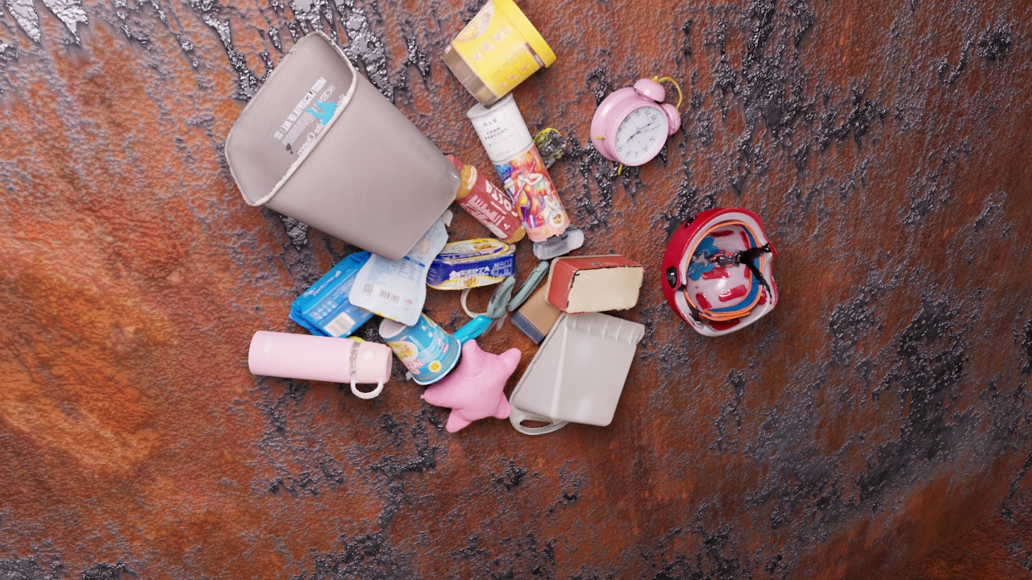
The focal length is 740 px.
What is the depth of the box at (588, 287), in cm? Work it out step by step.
Edge pixels: (545, 285), (642, 280)
Real size: about 16.5 cm
Apparent size = sqrt((642 - 545)^2 + (285 - 280)^2) = 97 px
Distance = focal length * real size / apparent size = 740 * 16.5 / 97 = 125.9 cm
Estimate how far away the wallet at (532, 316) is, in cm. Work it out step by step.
Edge pixels: (510, 320), (547, 284)
Real size: about 9.1 cm
Apparent size = sqrt((547 - 510)^2 + (320 - 284)^2) = 52 px
Distance = focal length * real size / apparent size = 740 * 9.1 / 52 = 129.5 cm
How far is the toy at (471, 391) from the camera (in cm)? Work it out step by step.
Edge pixels: (421, 397), (506, 397)
Real size: about 14.9 cm
Apparent size = 506 - 421 = 85 px
Distance = focal length * real size / apparent size = 740 * 14.9 / 85 = 129.7 cm
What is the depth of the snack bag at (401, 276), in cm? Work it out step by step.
Edge pixels: (445, 210), (403, 324)
Real size: about 17.7 cm
Apparent size = sqrt((445 - 403)^2 + (324 - 210)^2) = 121 px
Distance = focal length * real size / apparent size = 740 * 17.7 / 121 = 108.2 cm
